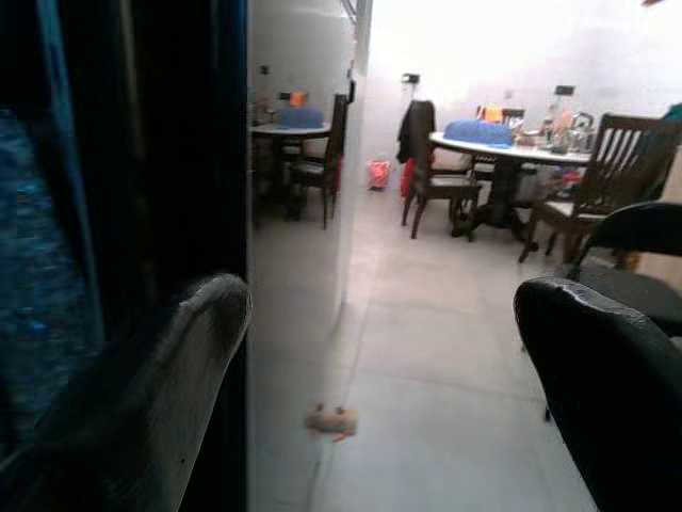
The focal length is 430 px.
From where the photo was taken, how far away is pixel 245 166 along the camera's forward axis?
25.0 centimetres

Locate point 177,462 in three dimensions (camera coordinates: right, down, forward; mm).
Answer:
(-26, 34, 69)

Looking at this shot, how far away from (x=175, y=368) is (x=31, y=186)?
20.6 centimetres

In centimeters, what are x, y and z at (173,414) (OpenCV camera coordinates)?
(-2.6, 2.5, 6.6)

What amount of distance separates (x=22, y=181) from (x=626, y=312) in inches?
10.11

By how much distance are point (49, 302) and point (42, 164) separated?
0.259ft

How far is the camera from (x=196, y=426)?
7.7 centimetres

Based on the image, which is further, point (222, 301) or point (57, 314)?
point (57, 314)

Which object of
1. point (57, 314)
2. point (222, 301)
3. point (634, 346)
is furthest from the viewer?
point (57, 314)

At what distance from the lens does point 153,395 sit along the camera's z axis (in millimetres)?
60

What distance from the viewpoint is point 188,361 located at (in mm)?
71

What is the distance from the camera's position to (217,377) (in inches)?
3.52

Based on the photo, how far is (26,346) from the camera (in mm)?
247

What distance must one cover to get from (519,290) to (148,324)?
82 mm

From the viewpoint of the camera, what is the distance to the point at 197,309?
0.077 m

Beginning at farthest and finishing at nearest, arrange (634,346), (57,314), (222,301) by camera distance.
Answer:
(57,314)
(222,301)
(634,346)

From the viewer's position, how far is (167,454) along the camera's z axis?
0.214 feet

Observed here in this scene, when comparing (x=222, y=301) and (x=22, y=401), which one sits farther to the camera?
(x=22, y=401)

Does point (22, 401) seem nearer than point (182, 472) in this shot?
No

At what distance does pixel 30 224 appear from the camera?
0.224 m

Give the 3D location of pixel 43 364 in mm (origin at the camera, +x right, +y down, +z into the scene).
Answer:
(-175, 66, 253)

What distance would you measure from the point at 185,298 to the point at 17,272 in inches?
8.33
